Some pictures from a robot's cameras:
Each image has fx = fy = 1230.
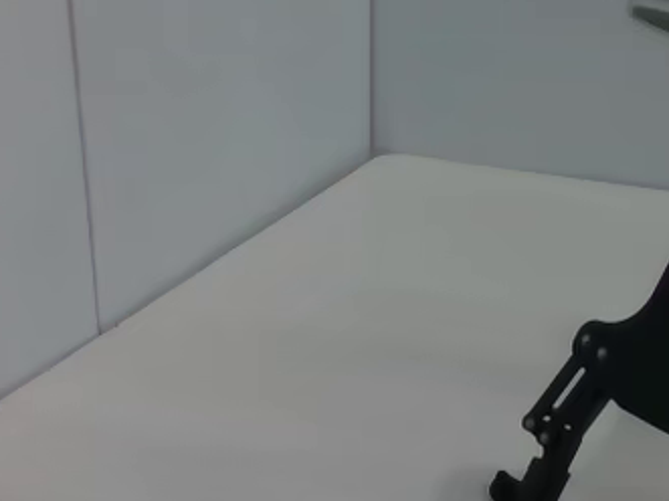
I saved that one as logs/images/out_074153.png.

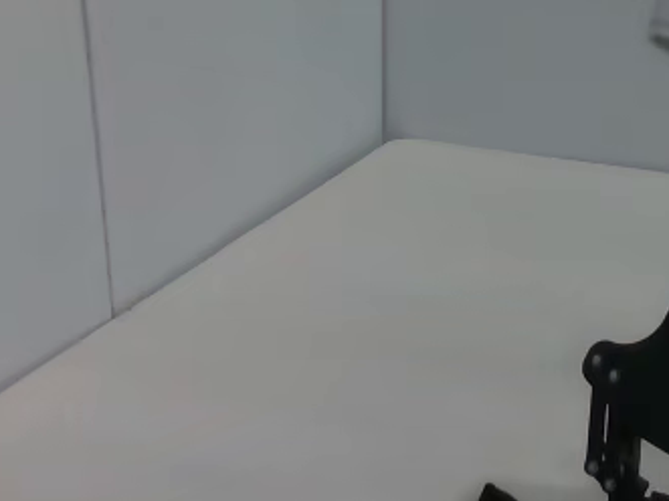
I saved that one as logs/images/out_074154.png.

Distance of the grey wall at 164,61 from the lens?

733 millimetres or so.

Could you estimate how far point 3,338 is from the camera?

That's 651 millimetres.

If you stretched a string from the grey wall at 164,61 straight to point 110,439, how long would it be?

239 millimetres

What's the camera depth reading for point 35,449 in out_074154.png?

I'd say 602 millimetres.

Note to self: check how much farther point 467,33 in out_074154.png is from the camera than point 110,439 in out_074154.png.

Something like 376 millimetres.

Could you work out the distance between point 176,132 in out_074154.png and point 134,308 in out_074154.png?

Looks like 110 millimetres.

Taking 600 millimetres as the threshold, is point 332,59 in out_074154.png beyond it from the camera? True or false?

True.

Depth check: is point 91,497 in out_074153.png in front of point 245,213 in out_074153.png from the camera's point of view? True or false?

True.

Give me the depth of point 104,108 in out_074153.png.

Depth: 696 millimetres.

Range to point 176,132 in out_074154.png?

Depth: 759 millimetres.

